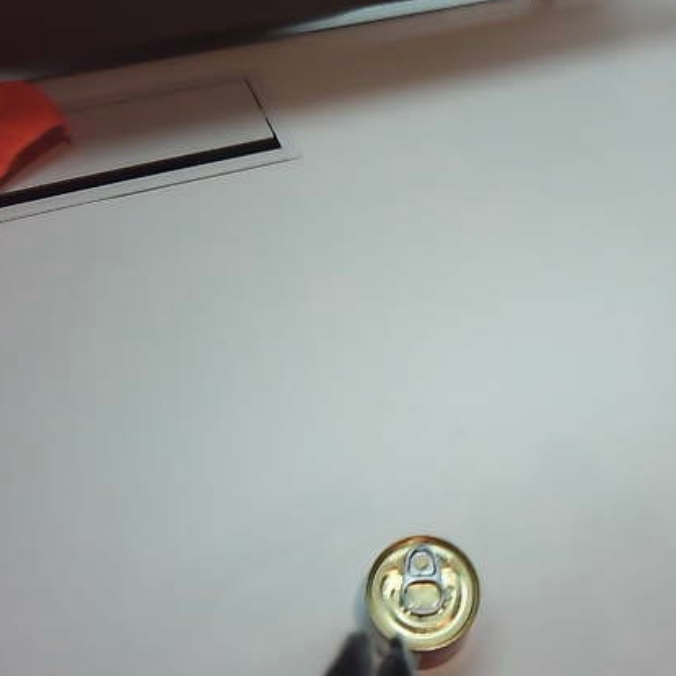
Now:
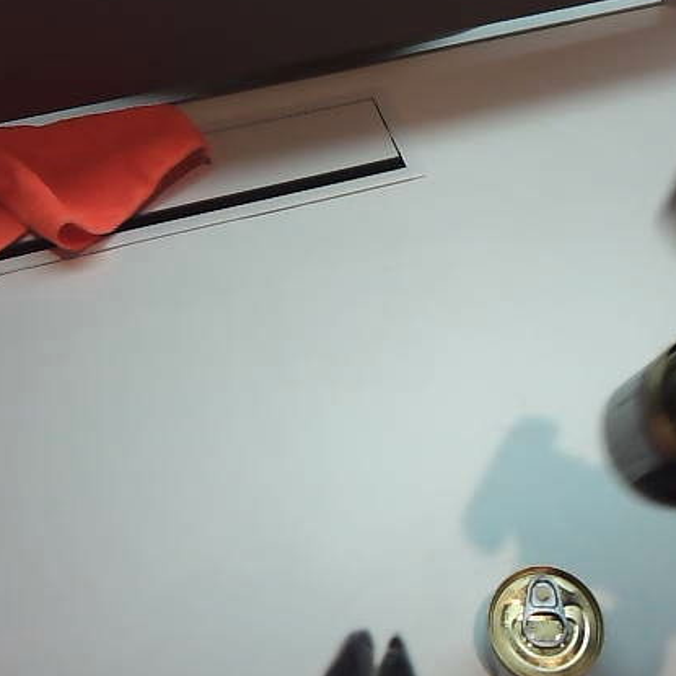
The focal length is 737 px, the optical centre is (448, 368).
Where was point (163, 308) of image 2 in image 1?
[20, 295]
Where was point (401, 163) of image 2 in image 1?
[277, 144]
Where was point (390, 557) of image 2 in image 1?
[271, 541]
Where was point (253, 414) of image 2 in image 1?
[122, 403]
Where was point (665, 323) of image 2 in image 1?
[539, 301]
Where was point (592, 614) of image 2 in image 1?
[468, 579]
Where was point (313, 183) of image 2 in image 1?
[182, 163]
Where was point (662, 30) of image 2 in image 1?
[533, 19]
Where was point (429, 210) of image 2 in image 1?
[306, 193]
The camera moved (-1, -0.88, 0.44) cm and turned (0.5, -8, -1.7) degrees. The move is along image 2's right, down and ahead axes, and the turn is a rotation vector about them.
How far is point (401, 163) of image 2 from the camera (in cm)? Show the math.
Same point in image 1: (277, 144)
Lens distortion: small
With the camera's turn undone = (277, 144) rotated by (-0.5, 8, 1.7) degrees = (389, 152)
Disparity in x = 389 - 401 = -12 px
Pixels from centre = 389 - 448 = -59 px
Depth = (focal length * move right - pixels from centre * move ahead) / disparity = (737 * (-1) - (-59) * 0.44) / (-12) = (-737 - (-25.96)) / (-12) = -711.04 / (-12) = 59.3 cm
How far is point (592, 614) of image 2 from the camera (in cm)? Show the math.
Same point in image 1: (468, 579)
Lens distortion: small
With the camera's turn undone = (468, 579) rotated by (-0.5, 8, 1.7) degrees = (566, 591)
Disparity in x = 566 - 592 = -26 px
Pixels from centre = 566 - 448 = 118 px
Depth = (focal length * move right - pixels from centre * move ahead) / disparity = (737 * (-1) - 118 * 0.44) / (-26) = (-737 - 51.92) / (-26) = -788.92 / (-26) = 30.3 cm
